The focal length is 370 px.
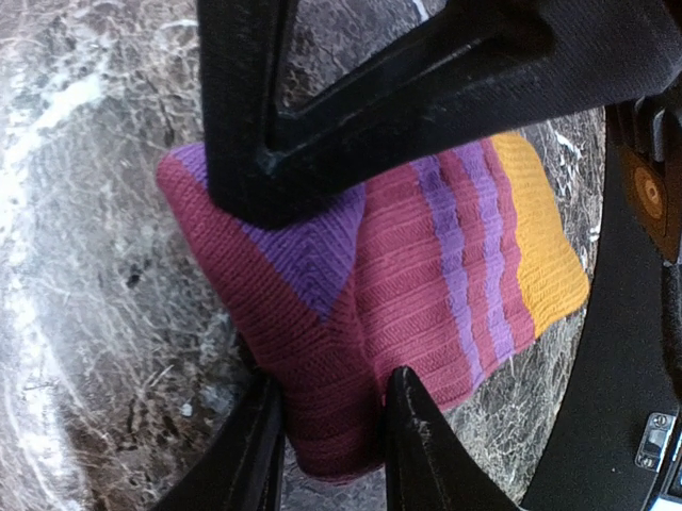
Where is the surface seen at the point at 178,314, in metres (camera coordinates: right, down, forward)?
(-0.036, 0.014, 0.081)

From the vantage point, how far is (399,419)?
2.49 inches

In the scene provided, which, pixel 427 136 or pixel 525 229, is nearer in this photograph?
pixel 427 136

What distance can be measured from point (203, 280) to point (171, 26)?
0.220 feet

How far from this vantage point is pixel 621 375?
0.515 feet

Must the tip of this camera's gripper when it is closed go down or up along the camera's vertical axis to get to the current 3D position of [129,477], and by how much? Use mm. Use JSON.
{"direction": "down", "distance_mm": 27}

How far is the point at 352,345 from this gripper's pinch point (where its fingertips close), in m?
0.010

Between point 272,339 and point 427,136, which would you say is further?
point 272,339

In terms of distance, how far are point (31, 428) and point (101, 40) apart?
0.097 metres

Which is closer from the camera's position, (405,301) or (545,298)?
(405,301)

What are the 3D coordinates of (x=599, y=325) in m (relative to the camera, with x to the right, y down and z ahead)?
(0.168, 0.043, 0.183)

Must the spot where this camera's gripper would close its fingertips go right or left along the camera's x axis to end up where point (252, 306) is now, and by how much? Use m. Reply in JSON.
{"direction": "left", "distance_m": 0.018}

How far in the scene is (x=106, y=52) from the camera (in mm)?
68

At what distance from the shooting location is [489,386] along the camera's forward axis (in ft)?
0.460

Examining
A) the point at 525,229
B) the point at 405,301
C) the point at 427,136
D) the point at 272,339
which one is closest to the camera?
the point at 427,136

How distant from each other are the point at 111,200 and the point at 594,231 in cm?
25.8

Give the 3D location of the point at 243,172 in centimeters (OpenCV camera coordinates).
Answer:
(-1.6, -1.5, 6.4)

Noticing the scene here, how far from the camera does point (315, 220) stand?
7.7cm

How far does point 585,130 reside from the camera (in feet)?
0.647

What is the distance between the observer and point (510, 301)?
0.415 feet

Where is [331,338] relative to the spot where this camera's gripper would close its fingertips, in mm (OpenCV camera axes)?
(-1, -12, -1)

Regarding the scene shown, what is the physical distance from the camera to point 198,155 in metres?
0.073

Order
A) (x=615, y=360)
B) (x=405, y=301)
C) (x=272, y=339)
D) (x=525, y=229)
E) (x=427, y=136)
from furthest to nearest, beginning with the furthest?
1. (x=615, y=360)
2. (x=525, y=229)
3. (x=405, y=301)
4. (x=272, y=339)
5. (x=427, y=136)

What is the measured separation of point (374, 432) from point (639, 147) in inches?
4.07

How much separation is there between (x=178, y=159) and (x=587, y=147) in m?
0.246

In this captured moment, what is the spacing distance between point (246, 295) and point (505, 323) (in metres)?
0.098

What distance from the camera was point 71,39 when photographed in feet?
0.208
